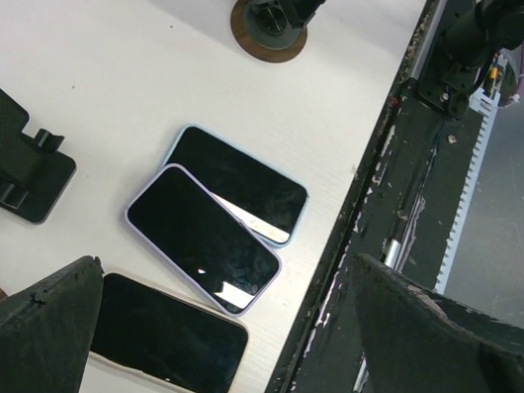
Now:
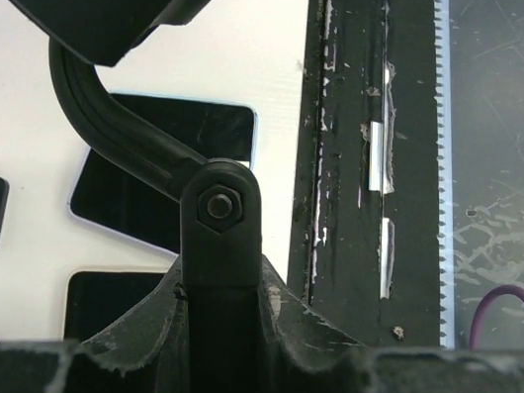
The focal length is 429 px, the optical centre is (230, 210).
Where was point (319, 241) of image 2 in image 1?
[320, 322]
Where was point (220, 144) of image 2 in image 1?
[272, 209]
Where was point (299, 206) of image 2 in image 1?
[312, 285]
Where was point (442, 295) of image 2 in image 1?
out of view
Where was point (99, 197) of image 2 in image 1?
[156, 214]
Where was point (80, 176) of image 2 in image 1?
[147, 189]
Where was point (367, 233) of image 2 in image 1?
[360, 331]
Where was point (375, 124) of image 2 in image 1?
[395, 242]
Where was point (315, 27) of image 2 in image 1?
[374, 141]
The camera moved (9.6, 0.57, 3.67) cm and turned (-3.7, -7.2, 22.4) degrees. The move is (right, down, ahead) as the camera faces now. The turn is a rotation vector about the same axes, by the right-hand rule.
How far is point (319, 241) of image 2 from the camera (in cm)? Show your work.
Match in image 1: (320, 322)
Lens distortion: small
Without the rotation = (320, 322) rotated by (3.7, 7.2, -22.4) degrees = (408, 243)
Disparity in x = 408 - 319 = 89 px
Pixels from centre = 408 - 230 = 178 px
Depth = (focal length · move right - pixels from centre · move ahead) / disparity = (429 · 9.6 - 178 · 3.67) / 89 = (4118.4 - 653.26) / 89 = 3465.14 / 89 = 38.9 cm
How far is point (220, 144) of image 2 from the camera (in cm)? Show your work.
Match in image 1: (272, 209)
Lens distortion: small
Without the rotation = (272, 209) rotated by (3.7, 7.2, -22.4) degrees = (317, 155)
Disparity in x = 317 - 220 = 97 px
Pixels from centre = 317 - 230 = 87 px
Depth = (focal length · move right - pixels from centre · move ahead) / disparity = (429 · 9.6 - 87 · 3.67) / 97 = (4118.4 - 319.29) / 97 = 3799.11 / 97 = 39.2 cm
